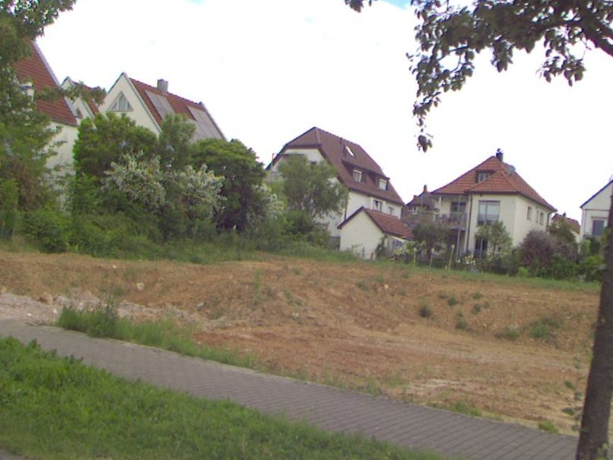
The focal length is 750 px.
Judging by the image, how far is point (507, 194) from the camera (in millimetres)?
60320

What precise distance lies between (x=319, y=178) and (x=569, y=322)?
39.0 meters

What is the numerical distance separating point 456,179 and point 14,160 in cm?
4326

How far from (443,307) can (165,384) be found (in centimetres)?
1671

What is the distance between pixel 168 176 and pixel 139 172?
7.42 feet

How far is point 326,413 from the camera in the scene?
7404 mm

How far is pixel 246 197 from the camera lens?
47.8 meters

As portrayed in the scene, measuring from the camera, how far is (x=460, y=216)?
61.4 meters

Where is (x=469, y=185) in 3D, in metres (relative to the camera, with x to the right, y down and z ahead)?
(14.08, -3.62, 65.11)

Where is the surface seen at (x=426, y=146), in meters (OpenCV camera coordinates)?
(0.95, -0.63, 5.96)

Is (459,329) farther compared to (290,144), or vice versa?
(290,144)

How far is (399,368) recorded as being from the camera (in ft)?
42.3

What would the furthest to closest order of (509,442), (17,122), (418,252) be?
1. (418,252)
2. (17,122)
3. (509,442)

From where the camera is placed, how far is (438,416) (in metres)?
7.69

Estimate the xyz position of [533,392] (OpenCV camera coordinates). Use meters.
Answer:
(3.35, 2.30, 10.89)

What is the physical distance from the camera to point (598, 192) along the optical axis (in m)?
56.3

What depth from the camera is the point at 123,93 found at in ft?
182

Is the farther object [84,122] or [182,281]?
[84,122]

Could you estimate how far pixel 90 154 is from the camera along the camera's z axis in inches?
1491

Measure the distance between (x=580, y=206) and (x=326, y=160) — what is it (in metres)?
19.8

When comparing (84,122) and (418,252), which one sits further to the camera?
(418,252)

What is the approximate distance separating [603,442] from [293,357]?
799 cm

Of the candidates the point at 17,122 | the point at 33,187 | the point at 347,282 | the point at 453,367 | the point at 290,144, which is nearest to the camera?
the point at 17,122
